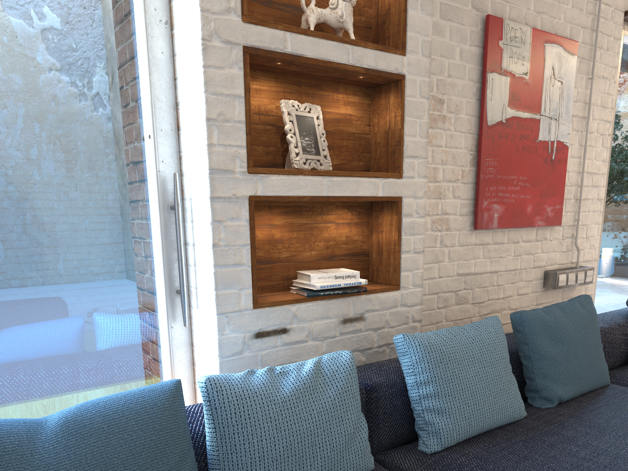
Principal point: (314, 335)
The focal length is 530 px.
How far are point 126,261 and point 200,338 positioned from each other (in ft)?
1.17

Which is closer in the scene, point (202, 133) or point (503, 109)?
point (202, 133)

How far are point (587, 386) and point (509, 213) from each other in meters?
0.98

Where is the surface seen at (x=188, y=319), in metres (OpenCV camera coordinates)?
(-0.45, -0.05, 1.90)

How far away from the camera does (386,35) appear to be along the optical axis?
6.67 feet

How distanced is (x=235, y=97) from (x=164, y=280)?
2.08 ft

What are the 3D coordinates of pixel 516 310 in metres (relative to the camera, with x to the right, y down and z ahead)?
(1.13, -0.14, 2.98)

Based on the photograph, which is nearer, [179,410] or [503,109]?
[179,410]

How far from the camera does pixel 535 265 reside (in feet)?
9.87

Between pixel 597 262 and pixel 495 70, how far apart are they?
1582mm

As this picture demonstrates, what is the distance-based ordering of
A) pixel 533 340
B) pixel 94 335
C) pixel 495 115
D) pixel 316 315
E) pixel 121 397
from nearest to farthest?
pixel 121 397 < pixel 94 335 < pixel 316 315 < pixel 533 340 < pixel 495 115

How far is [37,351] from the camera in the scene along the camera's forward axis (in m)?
1.69

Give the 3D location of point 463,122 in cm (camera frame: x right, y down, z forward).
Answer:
(69, -98, 248)

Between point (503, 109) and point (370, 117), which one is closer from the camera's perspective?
point (370, 117)

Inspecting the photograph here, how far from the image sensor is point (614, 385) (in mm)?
2424

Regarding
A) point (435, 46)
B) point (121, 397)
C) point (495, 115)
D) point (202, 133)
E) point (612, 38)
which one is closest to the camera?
point (121, 397)

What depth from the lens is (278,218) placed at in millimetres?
1997

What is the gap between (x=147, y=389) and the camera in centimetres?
134

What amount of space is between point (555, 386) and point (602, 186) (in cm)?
175

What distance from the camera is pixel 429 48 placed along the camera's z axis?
6.72 feet

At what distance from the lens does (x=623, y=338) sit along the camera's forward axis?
278 centimetres

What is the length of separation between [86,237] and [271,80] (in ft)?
2.76

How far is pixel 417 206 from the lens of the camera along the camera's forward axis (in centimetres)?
216
